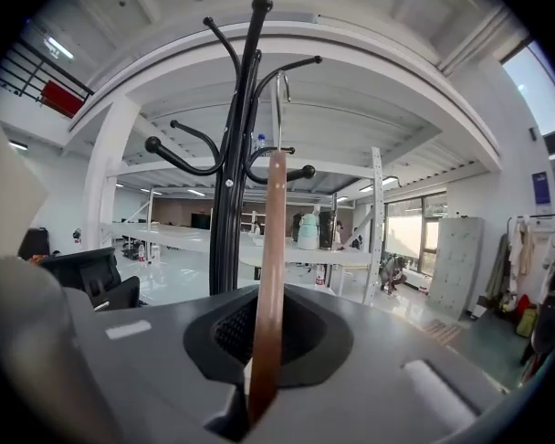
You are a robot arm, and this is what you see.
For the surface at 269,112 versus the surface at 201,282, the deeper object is the surface at 269,112.
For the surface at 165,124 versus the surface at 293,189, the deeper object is the surface at 165,124.
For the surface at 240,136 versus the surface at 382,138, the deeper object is the surface at 382,138.
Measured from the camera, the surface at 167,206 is 5.06 m away.
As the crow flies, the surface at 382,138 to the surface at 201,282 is 2.83 m.
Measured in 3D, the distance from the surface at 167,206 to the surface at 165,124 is 4.86 m.
